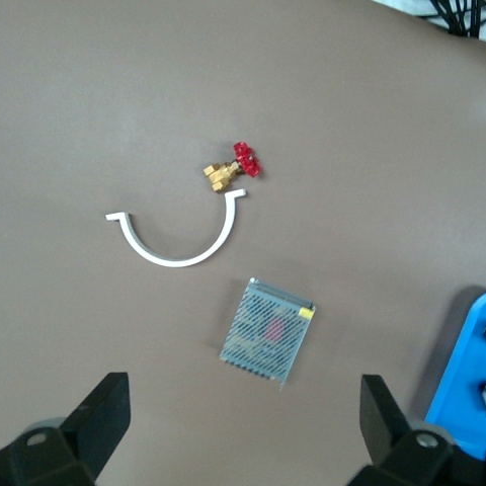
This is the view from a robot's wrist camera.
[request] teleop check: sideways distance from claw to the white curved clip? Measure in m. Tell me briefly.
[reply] 0.205 meters to the left, roughly.
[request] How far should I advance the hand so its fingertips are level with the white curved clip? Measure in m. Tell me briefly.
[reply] 0.394 meters or so.
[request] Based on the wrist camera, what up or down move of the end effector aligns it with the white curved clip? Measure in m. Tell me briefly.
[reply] 0.070 meters up in the tool frame.
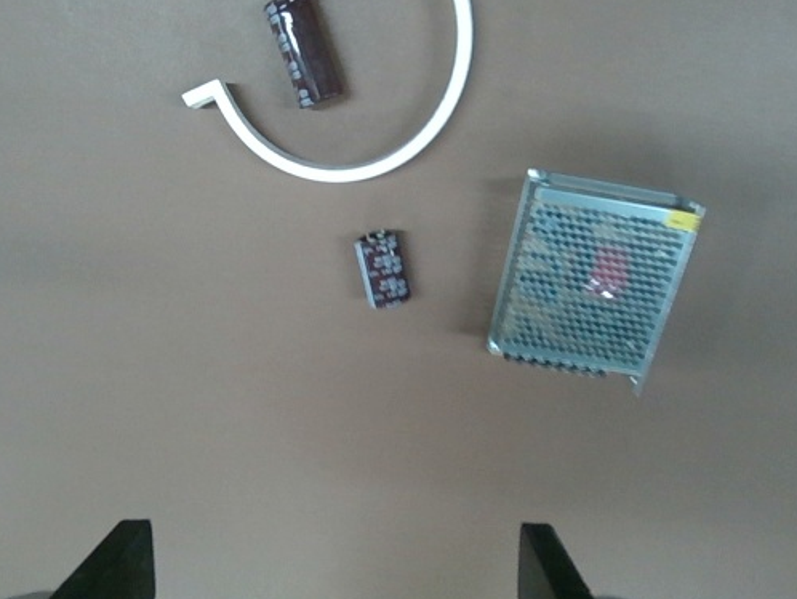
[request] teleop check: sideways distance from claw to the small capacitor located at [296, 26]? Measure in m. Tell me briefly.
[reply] 0.035 meters to the left, roughly.
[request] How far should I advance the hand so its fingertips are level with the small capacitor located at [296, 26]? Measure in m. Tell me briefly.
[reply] 0.213 meters or so.
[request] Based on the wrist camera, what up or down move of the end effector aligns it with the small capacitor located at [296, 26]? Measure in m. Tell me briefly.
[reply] 0.215 meters up in the tool frame.
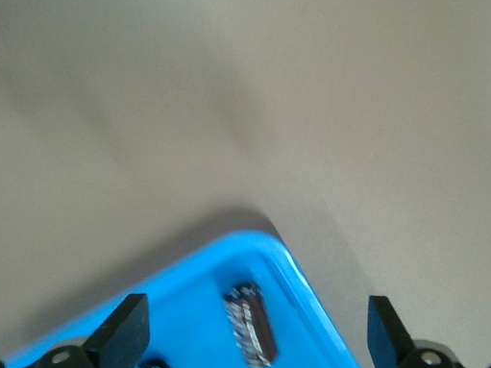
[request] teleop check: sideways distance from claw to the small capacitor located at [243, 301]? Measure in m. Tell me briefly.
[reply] 0.020 meters to the left, roughly.
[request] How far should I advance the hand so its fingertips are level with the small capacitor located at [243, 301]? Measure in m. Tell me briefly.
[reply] 0.121 meters or so.
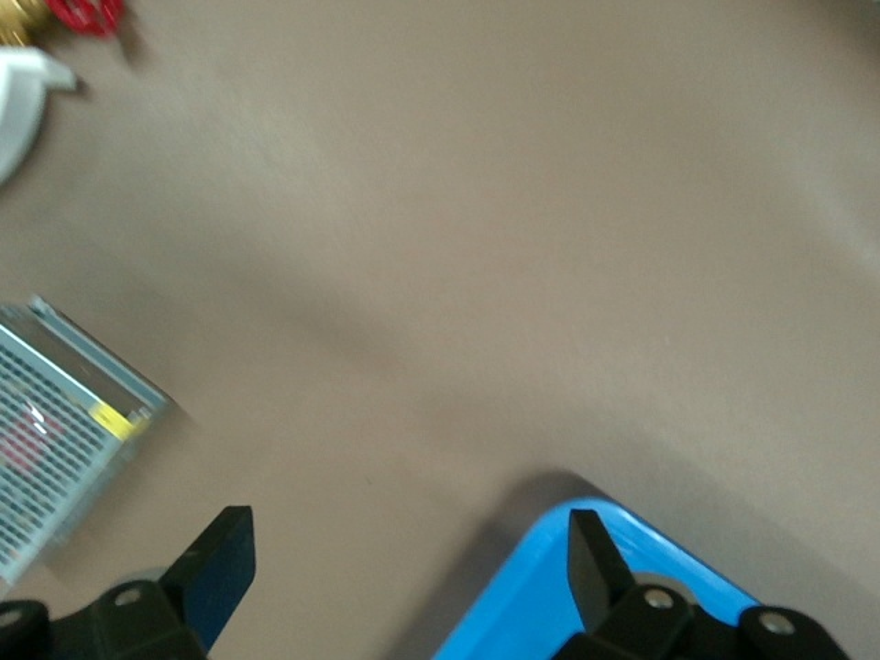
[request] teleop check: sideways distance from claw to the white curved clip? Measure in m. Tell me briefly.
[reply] 0.207 meters to the left, roughly.
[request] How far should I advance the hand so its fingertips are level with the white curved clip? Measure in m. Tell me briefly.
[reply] 0.129 meters or so.
